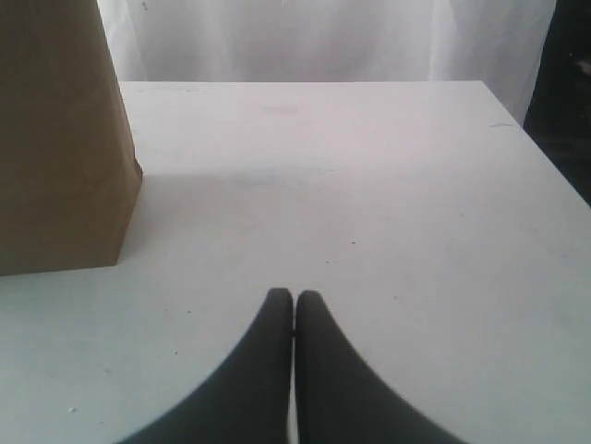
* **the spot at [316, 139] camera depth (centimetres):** 56
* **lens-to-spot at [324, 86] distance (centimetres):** 72
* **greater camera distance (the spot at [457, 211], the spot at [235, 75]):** spot at [235, 75]
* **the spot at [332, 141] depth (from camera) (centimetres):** 55
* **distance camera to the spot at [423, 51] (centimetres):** 76
